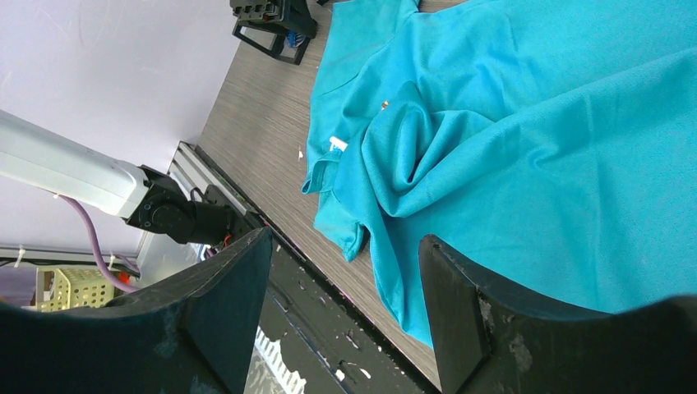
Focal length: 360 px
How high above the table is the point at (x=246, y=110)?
0.000 metres
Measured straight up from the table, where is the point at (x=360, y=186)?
0.059 metres
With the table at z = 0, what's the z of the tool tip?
0.187 metres
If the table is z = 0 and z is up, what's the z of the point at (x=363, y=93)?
0.017 metres
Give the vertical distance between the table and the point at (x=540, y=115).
0.042 metres
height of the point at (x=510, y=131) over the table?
0.041 metres
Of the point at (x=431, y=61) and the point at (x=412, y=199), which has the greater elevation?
the point at (x=412, y=199)
